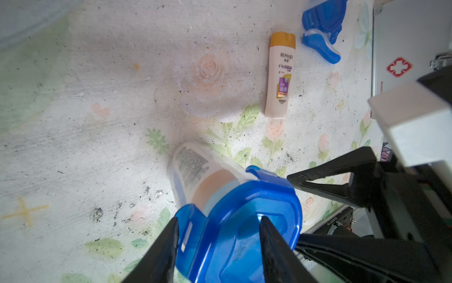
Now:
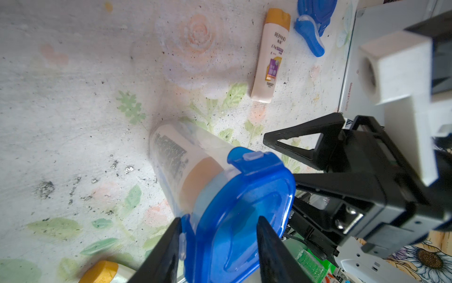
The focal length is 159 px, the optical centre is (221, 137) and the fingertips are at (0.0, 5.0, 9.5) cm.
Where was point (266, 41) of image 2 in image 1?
[273, 63]
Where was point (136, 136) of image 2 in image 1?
[163, 164]
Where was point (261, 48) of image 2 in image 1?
[269, 69]
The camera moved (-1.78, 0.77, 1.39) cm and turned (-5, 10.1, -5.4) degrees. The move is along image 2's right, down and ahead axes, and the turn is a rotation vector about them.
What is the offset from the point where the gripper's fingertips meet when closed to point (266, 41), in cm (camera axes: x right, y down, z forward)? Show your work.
In image 1: (273, 63)
Lens distortion: small
Corrected for the turn = (273, 63) rotated by (5, -10.1, 5.4) degrees = (252, 53)
Disparity in x = 252 - 266 = -14 px
Pixels from centre = 252 - 221 = 31 px
Depth = (focal length * move right - pixels from centre * move ahead) / disparity = (159 * (-1.78) - 31 * 1.39) / (-14) = (-283.02 - 43.09) / (-14) = -326.11 / (-14) = 23.3 cm
Right of the camera: about 6.7 cm
Down from the camera: about -13.1 cm
From the fingertips = (right, down, depth) - fingertips = (6.7, -13.1, 23.3) - (0.0, 5.0, 9.5) = (6.7, -18.1, 13.8) cm
If I closed now, would that point be between the fingertips? no
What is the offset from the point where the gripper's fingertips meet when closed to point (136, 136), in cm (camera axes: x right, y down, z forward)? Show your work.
In image 1: (163, 164)
Lens distortion: small
Corrected for the turn = (163, 164) rotated by (5, -10.1, 5.4) degrees = (128, 144)
Disparity in x = 128 - 136 = -8 px, too small to triangulate
Depth by eye: about 18.2 cm
Right of the camera = (x - centre x) * depth / focal length = (136 - 221) * 18.2 / 159 = -9.7 cm
Down from the camera = (y - centre y) * depth / focal length = (136 - 137) * 18.2 / 159 = -0.1 cm
From the fingertips = (right, down, depth) - fingertips = (-9.7, -0.1, 18.2) - (0.0, 5.0, 9.5) = (-9.7, -5.1, 8.7) cm
If I closed now, would that point be between the fingertips? no
